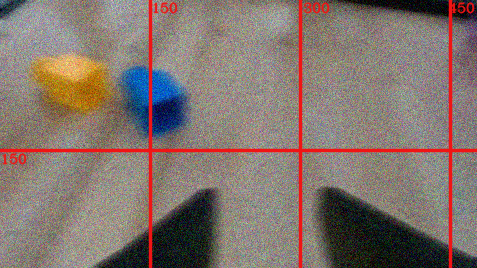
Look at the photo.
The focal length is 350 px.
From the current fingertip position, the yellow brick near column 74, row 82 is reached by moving 0.130 m to the left, 0.004 m up and 0.168 m forward.
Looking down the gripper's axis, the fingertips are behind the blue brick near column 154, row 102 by 0.151 m.
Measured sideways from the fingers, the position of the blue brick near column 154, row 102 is 0.067 m to the left.
